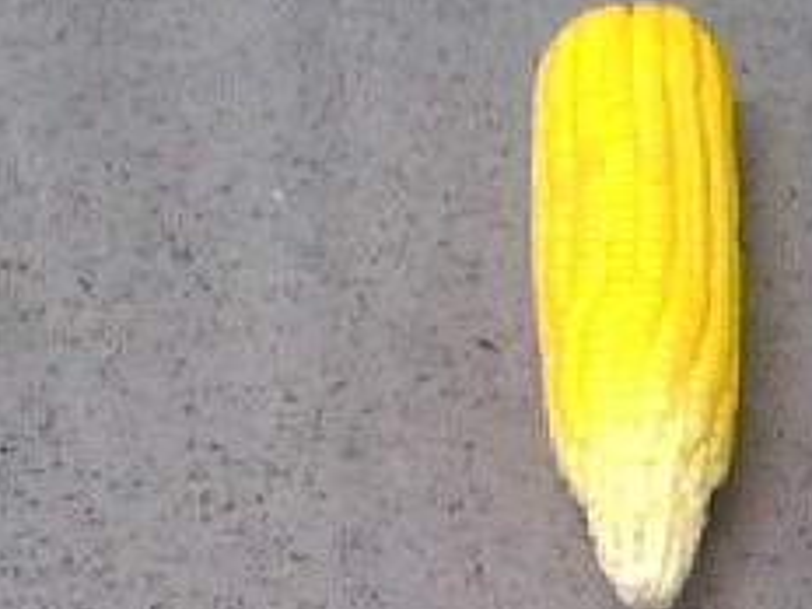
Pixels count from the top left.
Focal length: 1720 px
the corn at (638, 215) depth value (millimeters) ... 390
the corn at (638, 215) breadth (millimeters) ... 44
